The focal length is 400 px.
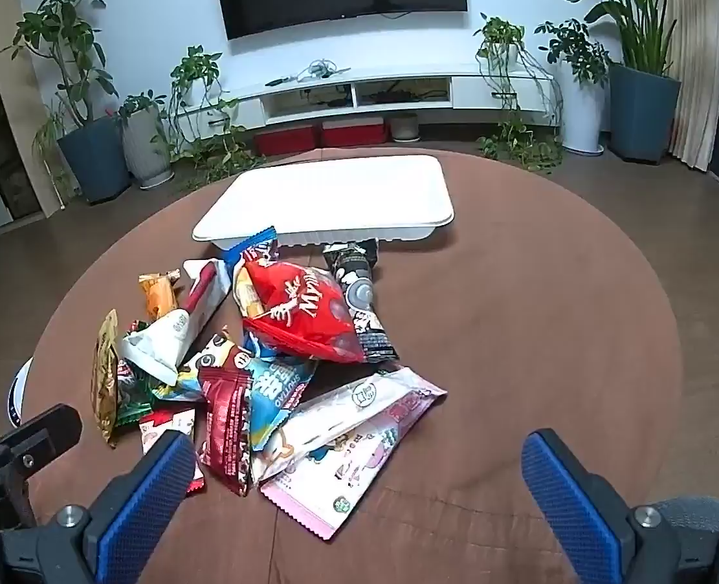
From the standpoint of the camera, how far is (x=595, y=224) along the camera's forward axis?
40.4 centimetres

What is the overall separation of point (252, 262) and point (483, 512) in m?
0.239

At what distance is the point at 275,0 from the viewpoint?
1755 mm

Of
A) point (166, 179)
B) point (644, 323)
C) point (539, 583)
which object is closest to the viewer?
point (539, 583)

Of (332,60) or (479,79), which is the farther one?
(332,60)

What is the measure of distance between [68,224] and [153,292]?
2552 millimetres

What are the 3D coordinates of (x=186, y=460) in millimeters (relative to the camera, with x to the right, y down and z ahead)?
(-48, 46, 95)

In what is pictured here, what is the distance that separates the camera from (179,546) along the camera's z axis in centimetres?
17.3

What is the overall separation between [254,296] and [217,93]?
2212 millimetres

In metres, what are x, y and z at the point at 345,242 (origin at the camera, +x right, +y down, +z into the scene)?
(-0.014, -0.050, 0.394)

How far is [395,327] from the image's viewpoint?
12.02 inches

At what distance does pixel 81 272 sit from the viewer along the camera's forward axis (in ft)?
5.096

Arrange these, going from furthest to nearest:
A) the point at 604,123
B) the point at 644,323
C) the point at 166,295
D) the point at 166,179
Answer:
the point at 166,179 → the point at 604,123 → the point at 166,295 → the point at 644,323

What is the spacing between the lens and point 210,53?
6.382 ft

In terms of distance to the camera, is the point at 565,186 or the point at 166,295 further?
the point at 565,186

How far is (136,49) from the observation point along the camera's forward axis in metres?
1.861

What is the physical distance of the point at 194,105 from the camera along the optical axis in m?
1.989

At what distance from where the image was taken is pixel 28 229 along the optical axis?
229.4cm

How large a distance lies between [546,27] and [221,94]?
1.870 m

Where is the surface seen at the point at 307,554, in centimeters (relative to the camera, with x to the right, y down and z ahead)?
(-2.7, 13.5, 17.1)

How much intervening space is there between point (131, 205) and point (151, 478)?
249.0cm

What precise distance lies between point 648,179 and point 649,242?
0.743 m
